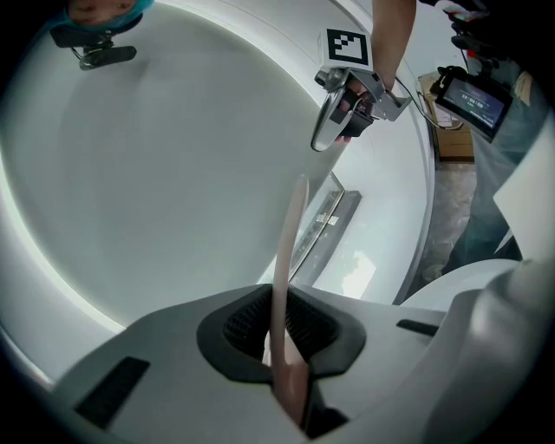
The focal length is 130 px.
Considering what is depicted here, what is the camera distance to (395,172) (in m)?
0.375

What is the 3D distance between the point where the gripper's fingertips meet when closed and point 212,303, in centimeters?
6.4

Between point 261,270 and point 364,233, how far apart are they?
0.445 meters

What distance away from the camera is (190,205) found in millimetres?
213

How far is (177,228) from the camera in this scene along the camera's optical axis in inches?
8.19

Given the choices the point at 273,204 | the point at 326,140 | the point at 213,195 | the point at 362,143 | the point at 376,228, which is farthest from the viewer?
the point at 376,228

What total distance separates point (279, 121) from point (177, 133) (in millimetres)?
215

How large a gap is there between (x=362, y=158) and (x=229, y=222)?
0.522 m

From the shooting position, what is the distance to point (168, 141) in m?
0.171

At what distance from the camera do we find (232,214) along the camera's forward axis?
25.1 cm

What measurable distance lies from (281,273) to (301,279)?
0.474m

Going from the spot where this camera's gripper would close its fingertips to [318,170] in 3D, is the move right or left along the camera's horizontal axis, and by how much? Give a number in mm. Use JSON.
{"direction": "right", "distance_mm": 99}

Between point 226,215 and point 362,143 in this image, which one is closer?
point 226,215

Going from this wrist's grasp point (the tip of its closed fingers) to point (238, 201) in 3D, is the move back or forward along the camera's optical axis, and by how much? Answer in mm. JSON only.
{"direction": "forward", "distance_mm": 143}

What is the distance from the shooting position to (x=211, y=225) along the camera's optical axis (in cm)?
23.6

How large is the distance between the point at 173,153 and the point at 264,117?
20.0cm

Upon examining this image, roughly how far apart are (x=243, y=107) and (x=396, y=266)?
611 millimetres

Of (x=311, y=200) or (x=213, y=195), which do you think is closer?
(x=213, y=195)

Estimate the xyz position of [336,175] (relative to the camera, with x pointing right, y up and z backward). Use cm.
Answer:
(29.4, 23.0, -60.5)

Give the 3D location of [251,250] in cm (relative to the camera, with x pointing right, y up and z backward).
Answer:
(-5.7, -6.3, -27.9)

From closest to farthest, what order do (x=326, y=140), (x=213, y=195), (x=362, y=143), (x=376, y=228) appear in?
(x=326, y=140)
(x=213, y=195)
(x=362, y=143)
(x=376, y=228)

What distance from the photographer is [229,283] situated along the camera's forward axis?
26.8 cm

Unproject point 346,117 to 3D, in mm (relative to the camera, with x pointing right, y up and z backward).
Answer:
(100, 152, -149)

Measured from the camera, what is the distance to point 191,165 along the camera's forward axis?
200 millimetres

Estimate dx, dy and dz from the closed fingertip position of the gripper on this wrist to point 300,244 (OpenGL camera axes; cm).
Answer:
(10.5, -6.6, -53.8)

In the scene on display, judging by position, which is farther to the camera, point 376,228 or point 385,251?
point 376,228

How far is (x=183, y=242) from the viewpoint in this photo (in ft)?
0.711
